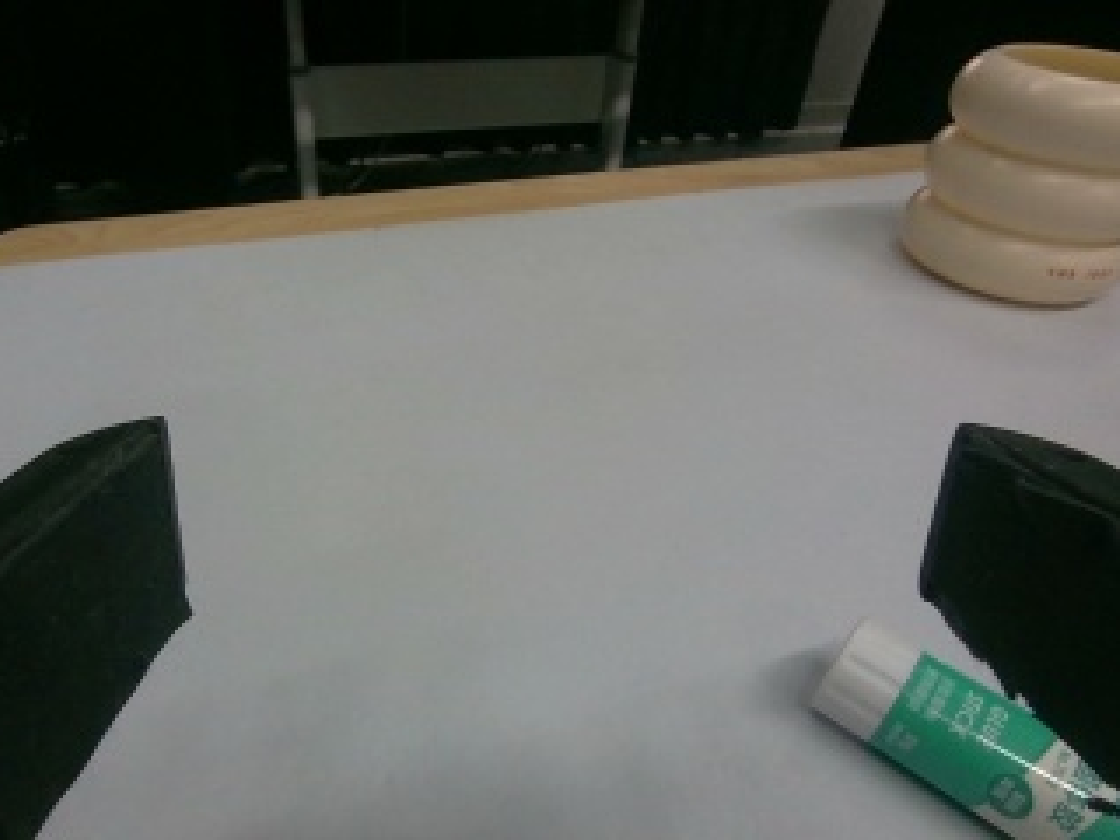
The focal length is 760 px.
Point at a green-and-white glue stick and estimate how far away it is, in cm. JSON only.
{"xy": [971, 743], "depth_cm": 15.9}
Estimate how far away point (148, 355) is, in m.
0.30
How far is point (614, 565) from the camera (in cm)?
22.2
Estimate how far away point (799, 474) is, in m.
0.26
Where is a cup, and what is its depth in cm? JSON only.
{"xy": [1076, 131], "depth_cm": 31.6}
